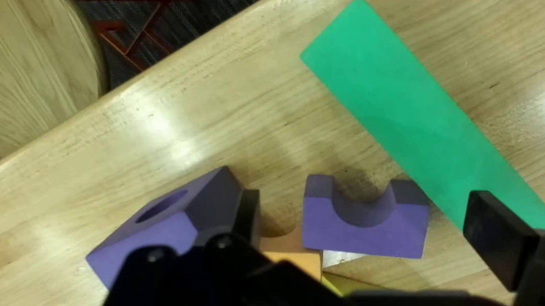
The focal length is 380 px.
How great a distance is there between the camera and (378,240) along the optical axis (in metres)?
0.23

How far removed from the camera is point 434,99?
16.3cm

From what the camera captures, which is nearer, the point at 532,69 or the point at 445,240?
the point at 532,69

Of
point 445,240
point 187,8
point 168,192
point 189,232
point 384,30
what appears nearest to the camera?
point 384,30

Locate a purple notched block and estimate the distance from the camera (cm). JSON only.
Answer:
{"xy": [375, 233], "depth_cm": 22.9}

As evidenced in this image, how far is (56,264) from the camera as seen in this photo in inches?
13.22

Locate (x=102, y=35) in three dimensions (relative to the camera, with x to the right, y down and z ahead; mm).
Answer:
(-490, -340, 1129)

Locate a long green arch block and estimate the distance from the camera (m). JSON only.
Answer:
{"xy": [416, 110], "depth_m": 0.166}

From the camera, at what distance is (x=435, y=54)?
22.7 cm

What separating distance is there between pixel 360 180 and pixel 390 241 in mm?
50

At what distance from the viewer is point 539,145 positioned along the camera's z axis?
0.23m

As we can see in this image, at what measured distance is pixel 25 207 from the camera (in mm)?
322

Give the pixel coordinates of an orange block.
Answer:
[297, 259]

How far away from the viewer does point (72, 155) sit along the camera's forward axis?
0.30 meters

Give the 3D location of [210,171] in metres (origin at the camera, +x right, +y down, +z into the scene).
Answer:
(-0.045, 0.014, 0.281)

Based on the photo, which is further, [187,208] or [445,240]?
[445,240]

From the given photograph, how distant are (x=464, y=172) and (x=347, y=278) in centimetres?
14.9

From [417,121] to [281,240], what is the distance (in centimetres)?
13.5

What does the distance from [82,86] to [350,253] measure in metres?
0.54

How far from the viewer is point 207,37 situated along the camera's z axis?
25.1cm
